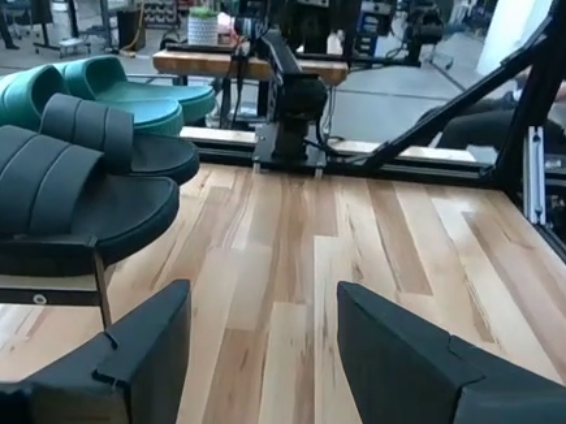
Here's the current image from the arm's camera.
1. how far forward must the claw go to be level with the black slide at column 16, row 217
In metres, please.
0.123 metres.
2. In the wrist camera image, what side-to-side and up-down translation aligns the tool tip with the textured black strap at column 18, row 178 (metres)?
Left 0.133 metres / up 0.000 metres.
3. State whether the black slide at column 16, row 217 appears left or right of the gripper.
Left.
4. Which way must you shift to be aligned with the ribbed footbed at column 126, row 210: left or right?
Left.
